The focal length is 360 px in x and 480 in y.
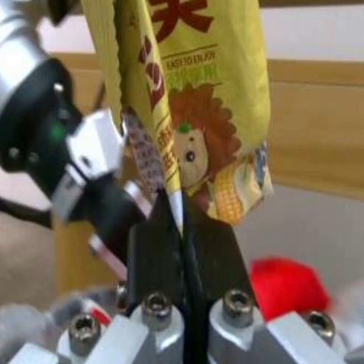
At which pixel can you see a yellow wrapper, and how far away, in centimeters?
[185,82], 14.1 centimeters

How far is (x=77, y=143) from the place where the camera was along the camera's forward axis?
0.200 metres

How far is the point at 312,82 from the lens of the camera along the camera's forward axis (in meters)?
0.348

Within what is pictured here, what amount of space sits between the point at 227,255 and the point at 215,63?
0.056 metres

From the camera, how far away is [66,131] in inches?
7.92

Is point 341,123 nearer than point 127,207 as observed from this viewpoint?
No

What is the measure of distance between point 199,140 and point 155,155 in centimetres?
2.6

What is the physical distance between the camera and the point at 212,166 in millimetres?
156

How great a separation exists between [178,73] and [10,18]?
0.405 ft

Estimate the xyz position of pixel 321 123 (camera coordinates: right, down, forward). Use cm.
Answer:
(12.5, -4.0, 34.8)

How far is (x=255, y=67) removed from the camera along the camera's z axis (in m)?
0.140

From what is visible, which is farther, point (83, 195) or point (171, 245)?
point (83, 195)

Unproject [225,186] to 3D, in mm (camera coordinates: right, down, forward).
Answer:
(18, 2, 159)

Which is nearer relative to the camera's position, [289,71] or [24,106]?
[24,106]

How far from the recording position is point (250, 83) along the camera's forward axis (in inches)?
5.59

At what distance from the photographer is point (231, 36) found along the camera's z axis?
134 mm

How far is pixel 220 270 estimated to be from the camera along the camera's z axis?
0.357 feet
